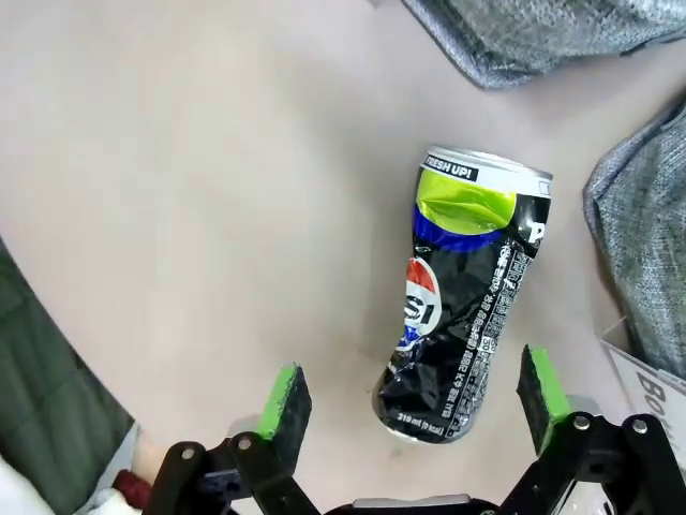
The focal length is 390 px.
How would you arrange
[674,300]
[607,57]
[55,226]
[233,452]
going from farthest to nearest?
[55,226]
[607,57]
[674,300]
[233,452]

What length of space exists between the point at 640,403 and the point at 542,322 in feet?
0.321

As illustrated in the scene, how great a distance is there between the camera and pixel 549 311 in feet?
0.640

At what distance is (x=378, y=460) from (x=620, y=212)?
21.3cm

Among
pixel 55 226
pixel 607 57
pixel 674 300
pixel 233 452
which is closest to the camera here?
pixel 233 452

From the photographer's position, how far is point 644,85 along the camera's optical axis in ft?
0.476

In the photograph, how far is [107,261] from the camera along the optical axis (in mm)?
218

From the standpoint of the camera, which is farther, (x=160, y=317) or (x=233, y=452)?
(x=160, y=317)

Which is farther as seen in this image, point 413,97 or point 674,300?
point 413,97

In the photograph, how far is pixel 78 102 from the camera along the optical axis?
18.4 cm

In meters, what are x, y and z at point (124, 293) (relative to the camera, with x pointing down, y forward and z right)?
(0.019, 0.224, -0.141)

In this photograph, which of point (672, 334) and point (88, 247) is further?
point (88, 247)

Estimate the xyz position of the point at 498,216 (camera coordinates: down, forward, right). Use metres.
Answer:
(-0.017, 0.129, 0.055)

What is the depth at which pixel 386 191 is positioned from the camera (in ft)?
0.607

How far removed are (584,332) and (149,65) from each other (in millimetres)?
289

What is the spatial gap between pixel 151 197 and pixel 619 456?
23.6 cm

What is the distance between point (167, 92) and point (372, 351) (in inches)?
7.16

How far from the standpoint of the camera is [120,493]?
0.951 ft

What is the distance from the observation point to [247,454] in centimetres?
8.9

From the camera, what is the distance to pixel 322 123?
6.99 inches

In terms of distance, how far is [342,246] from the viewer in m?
0.197

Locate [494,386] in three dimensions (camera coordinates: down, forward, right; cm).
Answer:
(7.4, 21.4, 9.1)

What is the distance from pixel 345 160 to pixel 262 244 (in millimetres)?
62
